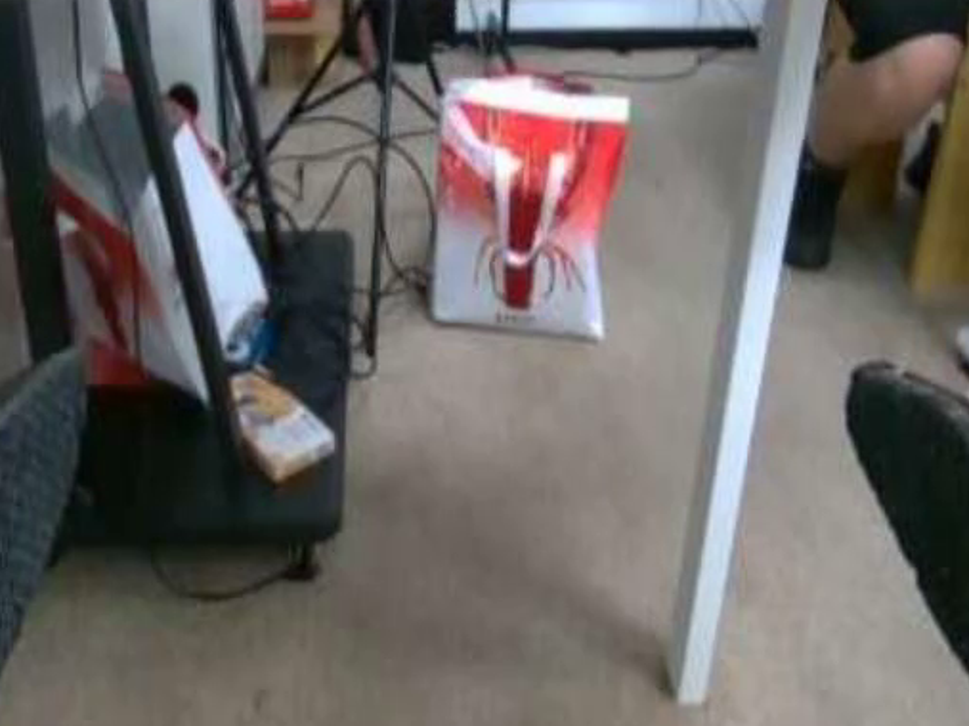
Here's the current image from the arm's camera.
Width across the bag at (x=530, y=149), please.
About 26.2 centimetres across.
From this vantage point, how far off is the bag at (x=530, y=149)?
Looks like 146.1 centimetres.
